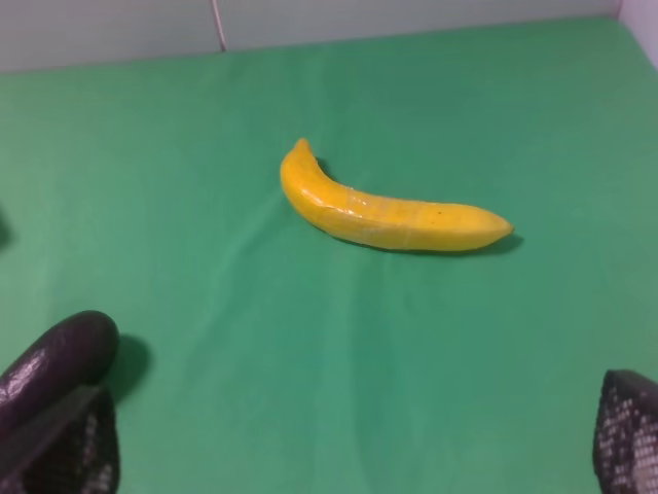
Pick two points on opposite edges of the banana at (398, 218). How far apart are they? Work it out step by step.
Real size ~ 15.6 cm
Edge pixels: (280, 172), (474, 248)
Size in the image = sqrt((474 - 280)**2 + (248 - 172)**2) = 208 px
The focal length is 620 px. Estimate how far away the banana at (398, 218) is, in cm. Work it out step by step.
Depth = focal length * real size / size in the image = 620 * 15.6 / 208 = 46.5 cm
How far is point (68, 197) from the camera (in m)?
0.510
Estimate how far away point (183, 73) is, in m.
0.618
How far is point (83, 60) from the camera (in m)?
0.628
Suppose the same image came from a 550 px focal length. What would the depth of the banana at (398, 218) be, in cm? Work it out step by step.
Depth = focal length * real size / size in the image = 550 * 15.6 / 208 = 41.2 cm
